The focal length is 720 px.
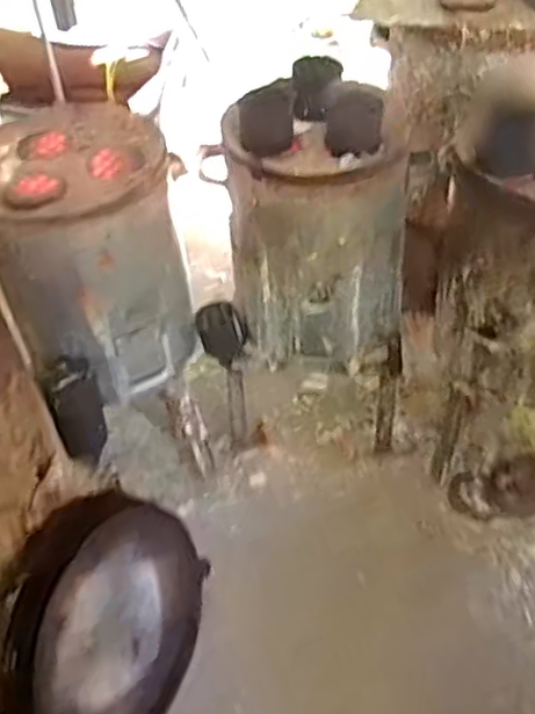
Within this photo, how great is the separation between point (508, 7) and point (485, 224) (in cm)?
49.9

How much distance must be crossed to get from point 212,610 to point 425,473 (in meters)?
0.58

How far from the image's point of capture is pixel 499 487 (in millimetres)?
1723

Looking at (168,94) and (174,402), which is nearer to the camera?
(174,402)

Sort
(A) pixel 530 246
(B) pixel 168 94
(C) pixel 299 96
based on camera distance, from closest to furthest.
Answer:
(A) pixel 530 246, (C) pixel 299 96, (B) pixel 168 94

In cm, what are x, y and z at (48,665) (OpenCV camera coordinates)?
(-40.8, 57.3, 140.3)

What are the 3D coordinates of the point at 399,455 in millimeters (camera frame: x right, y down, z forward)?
(326, 241, 1799)

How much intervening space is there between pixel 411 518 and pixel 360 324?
0.49 metres

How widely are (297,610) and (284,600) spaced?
0.112 feet

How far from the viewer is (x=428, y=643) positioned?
1539mm

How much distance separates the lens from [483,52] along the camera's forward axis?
141.4cm

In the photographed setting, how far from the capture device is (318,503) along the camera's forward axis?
174.5 centimetres

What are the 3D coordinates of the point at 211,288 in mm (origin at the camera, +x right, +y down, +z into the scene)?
(-174, -216, 2262)

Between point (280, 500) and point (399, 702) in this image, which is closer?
point (399, 702)

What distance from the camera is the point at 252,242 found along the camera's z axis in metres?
1.40

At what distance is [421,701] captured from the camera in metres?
1.50

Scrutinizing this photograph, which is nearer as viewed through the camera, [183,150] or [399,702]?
[399,702]

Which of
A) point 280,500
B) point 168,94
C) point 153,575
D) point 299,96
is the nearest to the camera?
point 299,96

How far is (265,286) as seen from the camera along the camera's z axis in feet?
4.82

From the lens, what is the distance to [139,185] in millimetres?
1247

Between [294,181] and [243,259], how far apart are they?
28.6cm

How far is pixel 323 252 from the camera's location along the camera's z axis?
136.3cm

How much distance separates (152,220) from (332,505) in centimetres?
82.2
